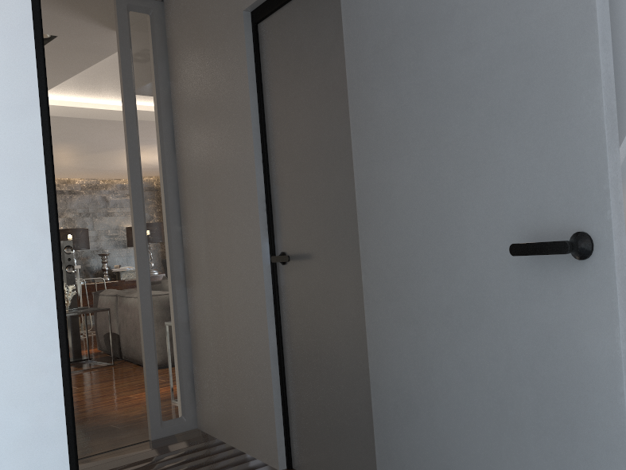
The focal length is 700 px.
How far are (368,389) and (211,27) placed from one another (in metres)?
2.02

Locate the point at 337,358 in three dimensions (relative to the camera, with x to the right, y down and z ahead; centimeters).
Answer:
(10, 49, 280)

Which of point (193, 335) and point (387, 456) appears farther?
point (193, 335)

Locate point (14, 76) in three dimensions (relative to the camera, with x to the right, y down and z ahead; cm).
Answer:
(-61, -32, 152)

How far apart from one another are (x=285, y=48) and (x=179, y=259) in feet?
5.31

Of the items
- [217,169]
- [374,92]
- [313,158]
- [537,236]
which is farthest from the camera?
[217,169]

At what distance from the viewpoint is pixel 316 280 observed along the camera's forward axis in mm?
2914

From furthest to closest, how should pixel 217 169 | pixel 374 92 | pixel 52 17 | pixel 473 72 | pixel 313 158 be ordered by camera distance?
1. pixel 52 17
2. pixel 217 169
3. pixel 313 158
4. pixel 374 92
5. pixel 473 72

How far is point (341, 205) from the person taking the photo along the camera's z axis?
2702mm

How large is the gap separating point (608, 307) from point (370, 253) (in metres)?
0.87

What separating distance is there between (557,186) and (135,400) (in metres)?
4.36

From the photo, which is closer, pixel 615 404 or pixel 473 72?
pixel 615 404

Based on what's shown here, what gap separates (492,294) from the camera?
5.43ft

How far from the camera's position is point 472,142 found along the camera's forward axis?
1691mm

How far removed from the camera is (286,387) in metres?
3.22

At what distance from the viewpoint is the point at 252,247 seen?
332 centimetres

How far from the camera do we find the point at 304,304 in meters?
3.02

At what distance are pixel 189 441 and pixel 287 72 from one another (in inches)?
82.3

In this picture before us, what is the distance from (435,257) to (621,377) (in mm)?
621

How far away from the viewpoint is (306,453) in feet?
10.1

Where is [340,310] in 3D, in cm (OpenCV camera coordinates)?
(11, 30, 275)

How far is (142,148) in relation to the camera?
13.5ft

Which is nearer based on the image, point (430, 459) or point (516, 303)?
point (516, 303)
